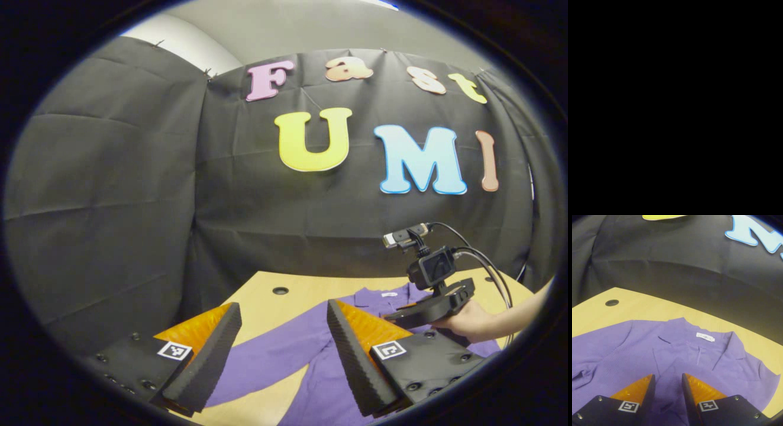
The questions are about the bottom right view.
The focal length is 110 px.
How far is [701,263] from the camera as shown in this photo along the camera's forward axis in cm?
30.0

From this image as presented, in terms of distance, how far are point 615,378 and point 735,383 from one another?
22.6 cm

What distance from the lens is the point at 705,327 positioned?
31.4 centimetres

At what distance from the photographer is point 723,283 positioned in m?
0.31

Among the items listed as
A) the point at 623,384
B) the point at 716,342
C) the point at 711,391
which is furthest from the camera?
the point at 716,342

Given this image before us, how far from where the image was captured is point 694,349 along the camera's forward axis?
23.2 cm

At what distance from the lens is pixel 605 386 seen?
11.4 centimetres

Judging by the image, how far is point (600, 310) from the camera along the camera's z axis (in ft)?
0.94

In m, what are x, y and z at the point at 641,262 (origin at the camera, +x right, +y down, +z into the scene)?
(-0.140, -0.274, 0.368)

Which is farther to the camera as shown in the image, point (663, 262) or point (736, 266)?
point (663, 262)

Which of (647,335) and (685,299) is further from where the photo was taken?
(685,299)

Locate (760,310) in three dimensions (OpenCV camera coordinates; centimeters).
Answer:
(29.5, -4.6, 30.3)

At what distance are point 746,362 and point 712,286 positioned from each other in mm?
276

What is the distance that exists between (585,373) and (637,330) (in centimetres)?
15.7

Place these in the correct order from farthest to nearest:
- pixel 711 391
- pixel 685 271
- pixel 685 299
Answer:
pixel 685 299, pixel 685 271, pixel 711 391

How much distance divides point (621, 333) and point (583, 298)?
622 mm

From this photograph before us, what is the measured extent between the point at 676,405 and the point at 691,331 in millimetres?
202

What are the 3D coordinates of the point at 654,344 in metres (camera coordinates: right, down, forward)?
(-0.047, 0.056, 0.215)

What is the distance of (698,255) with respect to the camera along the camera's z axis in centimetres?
29.0

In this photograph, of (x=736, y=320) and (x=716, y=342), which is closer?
(x=716, y=342)

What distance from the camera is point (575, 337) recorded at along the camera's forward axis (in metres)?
0.17

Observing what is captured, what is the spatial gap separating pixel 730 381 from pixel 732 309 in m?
0.27

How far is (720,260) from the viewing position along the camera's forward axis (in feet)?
0.89
